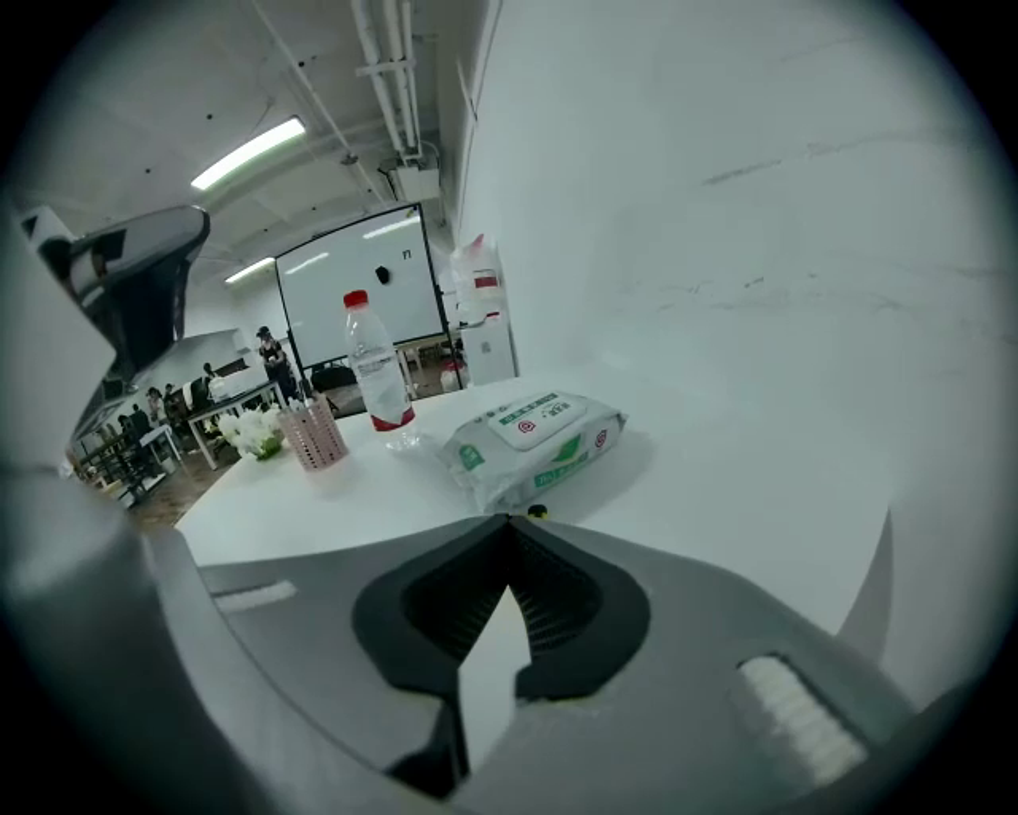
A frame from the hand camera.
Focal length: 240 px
Is the breadth of the wipes pack smaller than 14 cm? Yes or no? -> Yes
Guess how far the wipes pack is from the lens. Report lengths in centimeters. -> 21.2 cm
